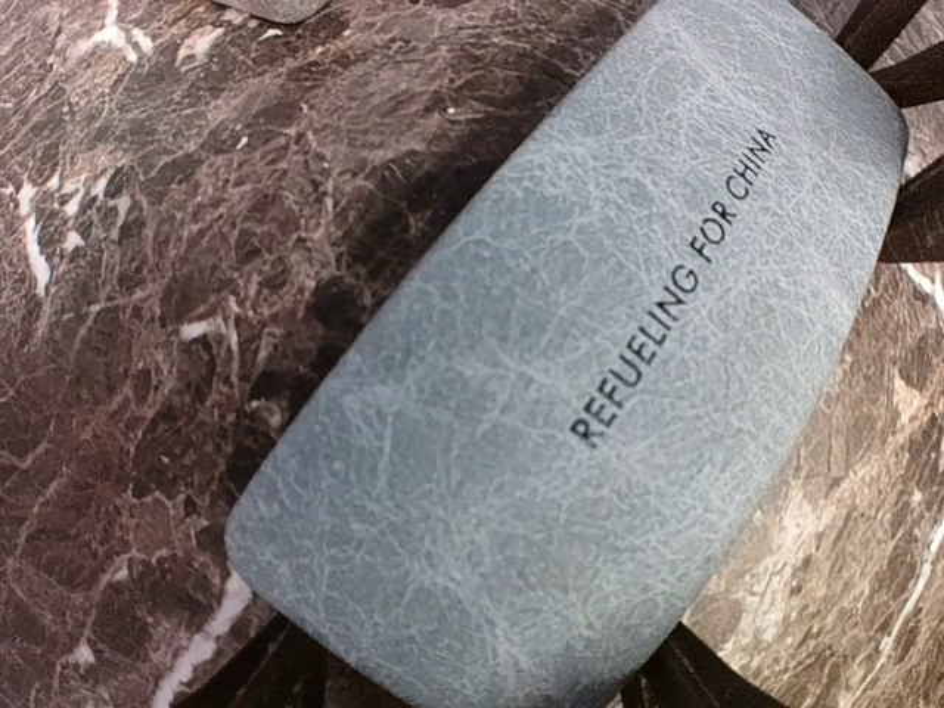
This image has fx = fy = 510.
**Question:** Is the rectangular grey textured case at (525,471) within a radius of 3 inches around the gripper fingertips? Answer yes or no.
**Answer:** yes

